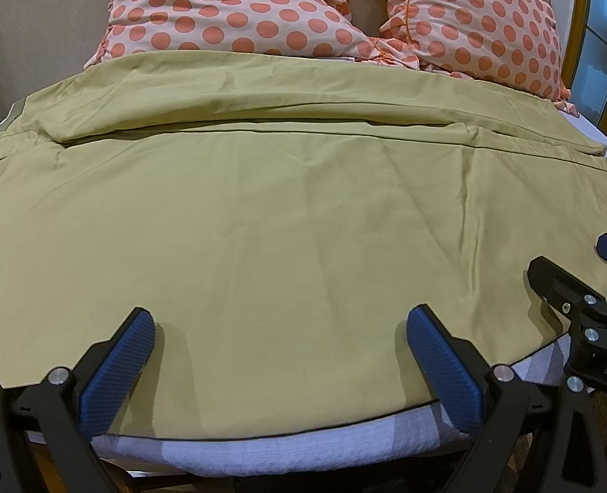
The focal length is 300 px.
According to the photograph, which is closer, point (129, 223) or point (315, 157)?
point (129, 223)

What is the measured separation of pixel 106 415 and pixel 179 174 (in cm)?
14.7

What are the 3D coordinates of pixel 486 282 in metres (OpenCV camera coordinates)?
(0.090, 0.018, 0.128)

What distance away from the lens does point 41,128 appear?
194mm

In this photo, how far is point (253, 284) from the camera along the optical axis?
0.411 ft

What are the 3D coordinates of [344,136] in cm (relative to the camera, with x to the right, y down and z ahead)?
(3.1, -7.9, 20.9)

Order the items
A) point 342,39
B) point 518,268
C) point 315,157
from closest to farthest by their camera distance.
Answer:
1. point 518,268
2. point 315,157
3. point 342,39

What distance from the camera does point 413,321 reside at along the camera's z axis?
106 millimetres

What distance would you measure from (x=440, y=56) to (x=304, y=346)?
0.460m

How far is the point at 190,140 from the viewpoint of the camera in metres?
0.201

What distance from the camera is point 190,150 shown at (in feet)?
0.628

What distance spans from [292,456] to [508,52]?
0.567 metres

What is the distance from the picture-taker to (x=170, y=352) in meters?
0.103

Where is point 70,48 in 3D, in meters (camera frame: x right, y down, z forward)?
(-0.490, -0.417, 0.392)

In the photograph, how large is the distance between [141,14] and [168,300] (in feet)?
1.390

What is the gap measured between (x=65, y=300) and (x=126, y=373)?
65mm

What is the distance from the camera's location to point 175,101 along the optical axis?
0.669 feet

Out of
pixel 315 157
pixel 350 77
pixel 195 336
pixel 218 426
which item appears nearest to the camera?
pixel 218 426

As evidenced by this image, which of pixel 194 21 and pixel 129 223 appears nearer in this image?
pixel 129 223

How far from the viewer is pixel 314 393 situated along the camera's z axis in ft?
0.321

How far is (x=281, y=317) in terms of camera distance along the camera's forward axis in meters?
0.116

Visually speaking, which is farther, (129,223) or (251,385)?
(129,223)

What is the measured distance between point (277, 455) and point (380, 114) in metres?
0.239
